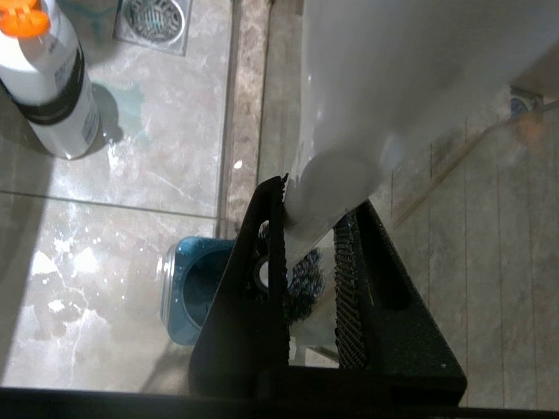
What distance is the cleaner at (39, 81) from the camera at? -> 0.30 meters.
What's the distance from my viewpoint to the surface at (487, 327)? -> 0.65 meters.
What's the depth to the surface at (99, 191)? -> 0.49 meters.
Depth of the surface at (536, 345) from the viewer? -> 0.68 meters.
1 meter: is the surface at (159, 242) farther than that from the camera? -> No.
